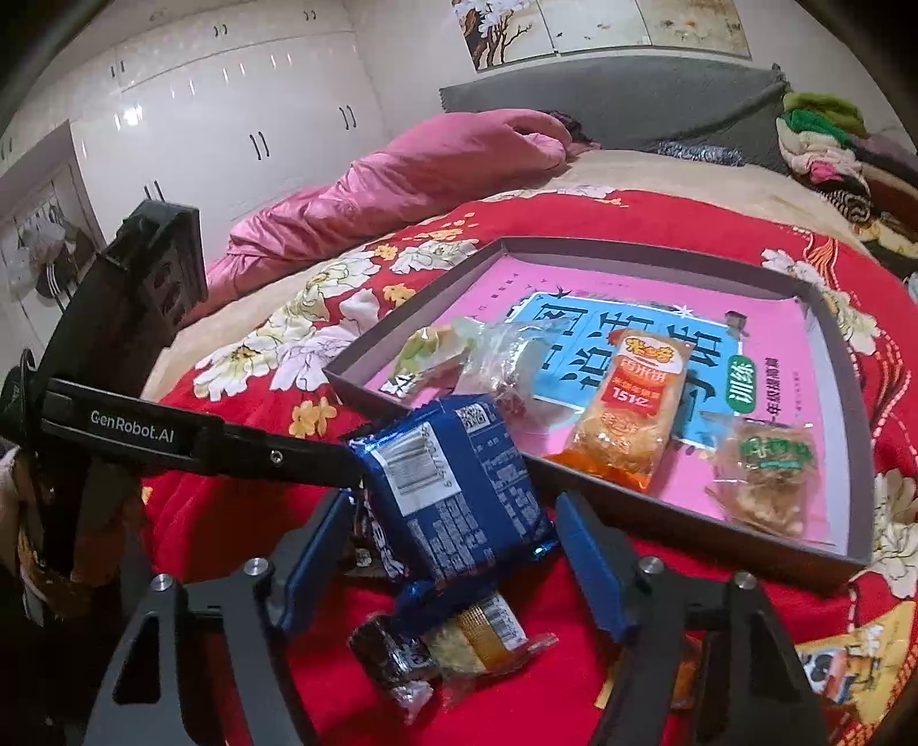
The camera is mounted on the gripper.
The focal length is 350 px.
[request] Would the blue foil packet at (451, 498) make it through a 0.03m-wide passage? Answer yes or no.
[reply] no
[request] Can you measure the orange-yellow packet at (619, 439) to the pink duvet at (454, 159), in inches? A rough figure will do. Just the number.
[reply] 30
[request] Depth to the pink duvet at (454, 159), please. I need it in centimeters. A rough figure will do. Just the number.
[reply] 64
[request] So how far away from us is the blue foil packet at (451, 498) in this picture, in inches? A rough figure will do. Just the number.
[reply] 4
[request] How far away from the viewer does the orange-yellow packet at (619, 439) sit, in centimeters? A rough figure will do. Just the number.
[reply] 13
